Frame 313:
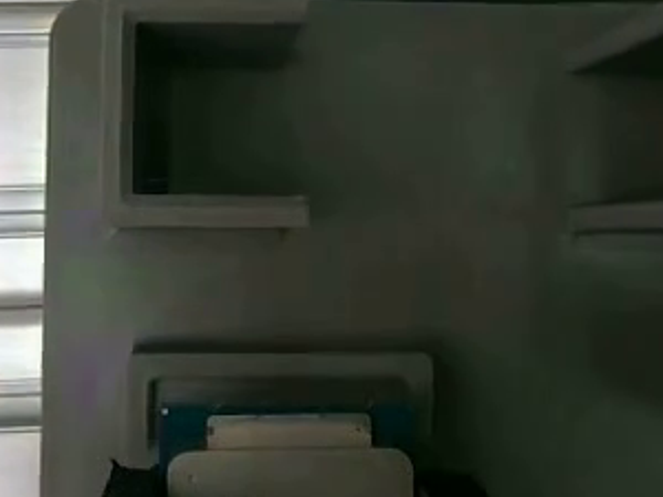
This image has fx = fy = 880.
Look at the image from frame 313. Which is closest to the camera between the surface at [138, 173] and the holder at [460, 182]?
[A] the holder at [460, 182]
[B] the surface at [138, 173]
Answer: [B] the surface at [138, 173]
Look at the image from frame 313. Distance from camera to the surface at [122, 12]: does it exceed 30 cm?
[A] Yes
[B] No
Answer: [B] No
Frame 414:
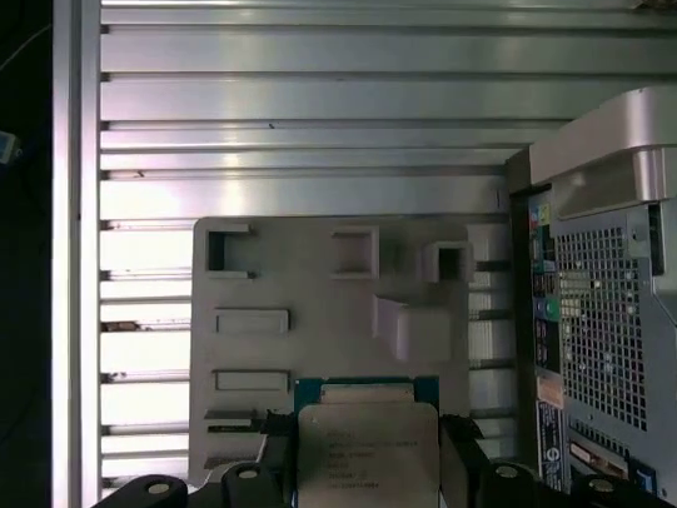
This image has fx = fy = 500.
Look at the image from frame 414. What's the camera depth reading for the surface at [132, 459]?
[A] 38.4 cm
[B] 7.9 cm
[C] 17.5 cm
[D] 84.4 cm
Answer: [A] 38.4 cm
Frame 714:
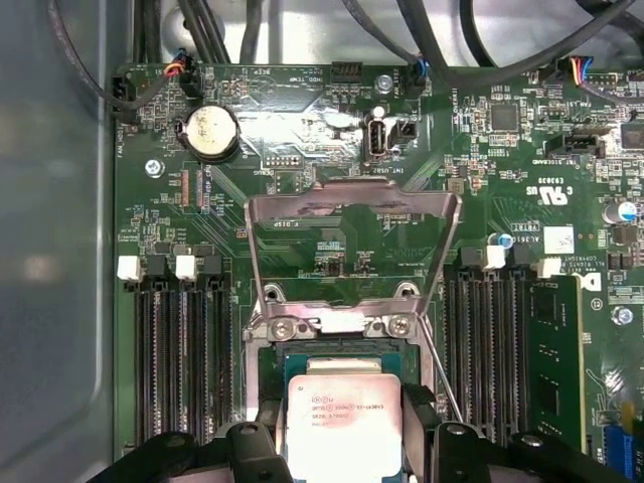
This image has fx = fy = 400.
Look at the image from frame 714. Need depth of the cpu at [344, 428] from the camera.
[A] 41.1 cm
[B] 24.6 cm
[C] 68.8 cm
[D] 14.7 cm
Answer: [D] 14.7 cm
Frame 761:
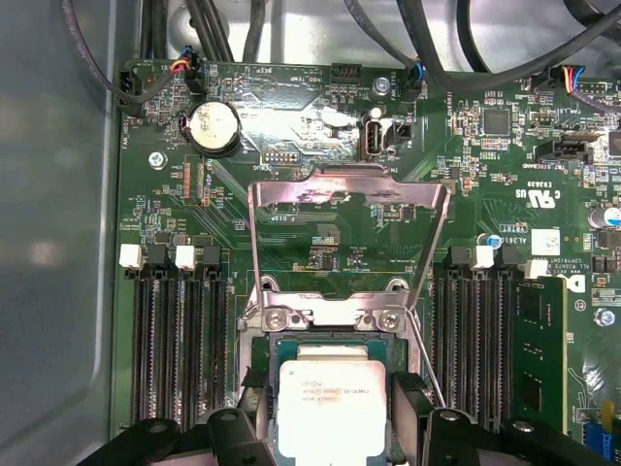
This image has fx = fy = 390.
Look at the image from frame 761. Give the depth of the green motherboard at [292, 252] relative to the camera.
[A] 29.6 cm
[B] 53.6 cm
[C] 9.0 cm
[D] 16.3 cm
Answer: [D] 16.3 cm
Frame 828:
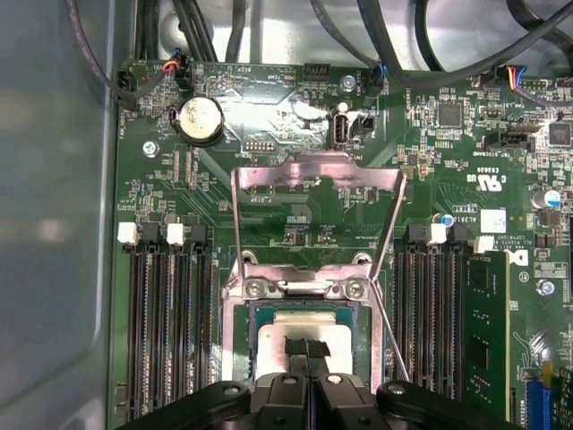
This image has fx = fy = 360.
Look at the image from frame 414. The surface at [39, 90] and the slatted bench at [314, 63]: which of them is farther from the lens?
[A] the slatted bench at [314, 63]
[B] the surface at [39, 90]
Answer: [B] the surface at [39, 90]
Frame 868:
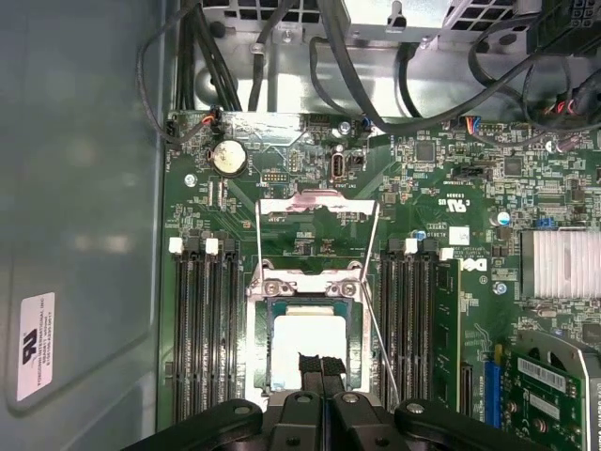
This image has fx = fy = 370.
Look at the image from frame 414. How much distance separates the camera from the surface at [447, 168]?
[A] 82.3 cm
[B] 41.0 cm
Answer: [B] 41.0 cm
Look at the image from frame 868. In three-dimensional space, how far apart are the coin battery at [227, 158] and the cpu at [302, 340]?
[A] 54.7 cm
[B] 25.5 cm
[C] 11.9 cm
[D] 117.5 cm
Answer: [C] 11.9 cm
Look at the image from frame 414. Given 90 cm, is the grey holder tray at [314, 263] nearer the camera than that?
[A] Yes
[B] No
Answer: [A] Yes
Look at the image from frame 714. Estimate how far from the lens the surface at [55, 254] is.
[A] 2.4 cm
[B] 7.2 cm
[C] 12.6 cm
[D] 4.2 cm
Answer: [C] 12.6 cm
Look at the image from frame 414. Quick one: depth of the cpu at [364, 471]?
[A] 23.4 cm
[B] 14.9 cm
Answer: [B] 14.9 cm
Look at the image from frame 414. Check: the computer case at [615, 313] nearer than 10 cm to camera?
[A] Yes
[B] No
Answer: [B] No
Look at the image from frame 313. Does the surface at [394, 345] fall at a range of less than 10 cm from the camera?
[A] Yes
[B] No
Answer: [B] No
